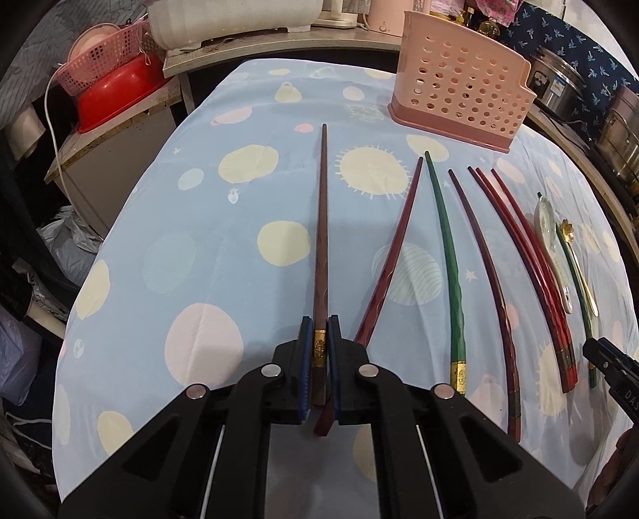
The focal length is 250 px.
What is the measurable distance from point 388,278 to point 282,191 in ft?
0.320

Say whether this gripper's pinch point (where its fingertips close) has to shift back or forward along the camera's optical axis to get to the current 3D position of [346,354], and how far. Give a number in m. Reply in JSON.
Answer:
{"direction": "back", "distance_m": 0.039}

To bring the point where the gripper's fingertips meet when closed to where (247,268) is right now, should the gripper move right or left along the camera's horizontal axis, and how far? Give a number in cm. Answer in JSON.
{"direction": "left", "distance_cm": 4.3}

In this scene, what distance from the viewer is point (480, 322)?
0.132 metres

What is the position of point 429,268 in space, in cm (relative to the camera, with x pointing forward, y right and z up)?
(15.1, 7.2, -0.6)

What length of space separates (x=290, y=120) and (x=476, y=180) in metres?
0.202

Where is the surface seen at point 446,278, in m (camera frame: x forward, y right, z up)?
(0.148, 0.084, -0.013)

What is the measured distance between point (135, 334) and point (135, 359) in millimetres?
16

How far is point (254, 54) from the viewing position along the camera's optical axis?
1.011ft

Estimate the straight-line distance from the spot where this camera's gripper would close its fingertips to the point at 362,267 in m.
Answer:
0.044

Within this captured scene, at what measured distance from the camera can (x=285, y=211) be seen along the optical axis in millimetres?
167

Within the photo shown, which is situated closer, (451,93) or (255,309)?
(255,309)

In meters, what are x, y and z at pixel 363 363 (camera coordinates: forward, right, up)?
(0.085, 0.016, -0.039)

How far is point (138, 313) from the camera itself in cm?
11.9

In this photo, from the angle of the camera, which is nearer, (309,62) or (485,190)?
(485,190)

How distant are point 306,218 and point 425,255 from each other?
3.34 inches

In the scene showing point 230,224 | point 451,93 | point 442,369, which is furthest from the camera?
point 451,93

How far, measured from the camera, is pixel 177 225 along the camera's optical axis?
0.155 m

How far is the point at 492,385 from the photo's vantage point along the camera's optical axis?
4.35 inches

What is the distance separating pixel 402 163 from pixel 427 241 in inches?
3.42

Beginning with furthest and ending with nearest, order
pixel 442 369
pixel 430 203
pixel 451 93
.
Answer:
pixel 451 93 → pixel 430 203 → pixel 442 369

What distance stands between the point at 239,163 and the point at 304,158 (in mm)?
56

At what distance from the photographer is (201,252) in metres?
0.145

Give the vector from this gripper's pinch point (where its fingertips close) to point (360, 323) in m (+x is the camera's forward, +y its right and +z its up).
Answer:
(0.000, 0.022, 0.000)

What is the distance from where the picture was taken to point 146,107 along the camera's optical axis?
0.325m

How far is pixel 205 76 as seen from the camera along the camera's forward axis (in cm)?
32.3
